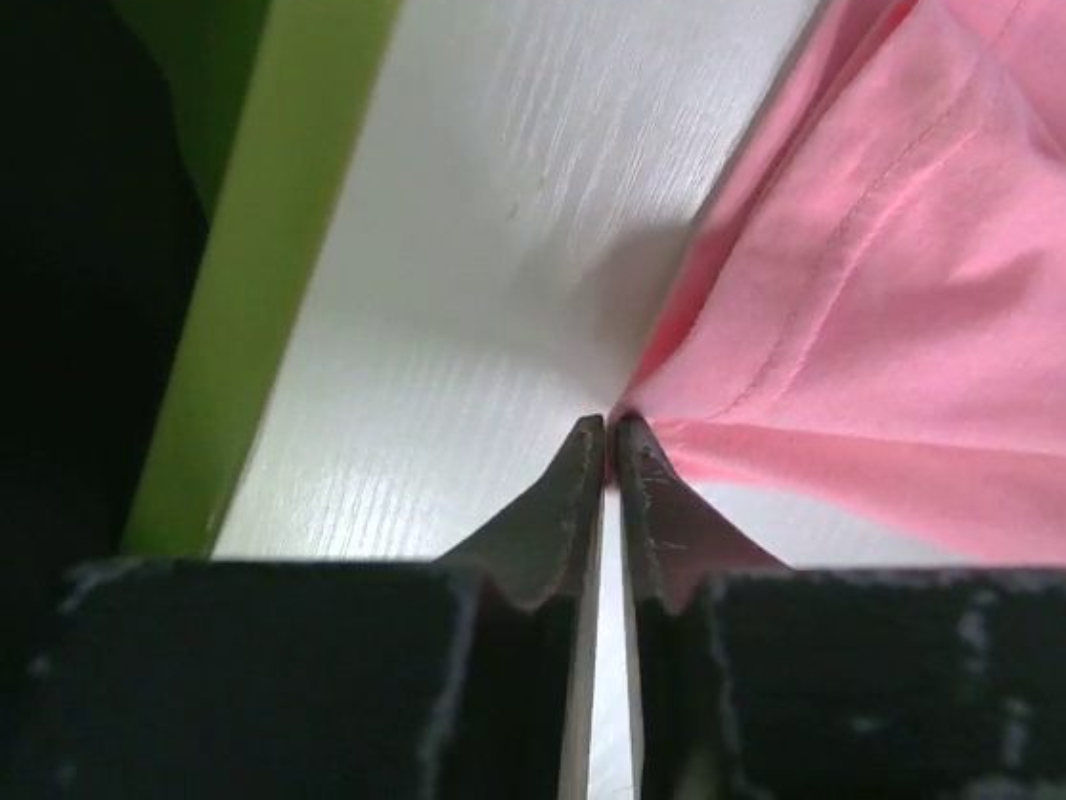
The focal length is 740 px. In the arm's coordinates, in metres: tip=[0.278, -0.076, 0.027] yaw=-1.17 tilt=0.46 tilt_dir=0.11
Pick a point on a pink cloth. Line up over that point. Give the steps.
Pink cloth: pixel (942, 322)
Where the gripper would land: (592, 386)
Error right in the image ≈ 0.074 m
Error up in the image ≈ 0.018 m
Image right, in the arm's axes = (cos(yaw), sin(yaw)) = (cos(-1.17), sin(-1.17)) = (0.390, -0.921)
Image up, in the arm's axes = (-sin(yaw), cos(yaw)) = (0.921, 0.390)
Move = error right · image right + error up · image up = 0.074 · (0.390, -0.921) + 0.018 · (0.921, 0.390) = (0.045, -0.061) m
Target = tip + move = (0.278, -0.076) + (0.045, -0.061) = (0.323, -0.137) m
Distance to move = √(0.045² + (-0.061)²) = 0.076 m
Already lined up (within 0.02 m)? 0.076 ≥ 0.02, so no
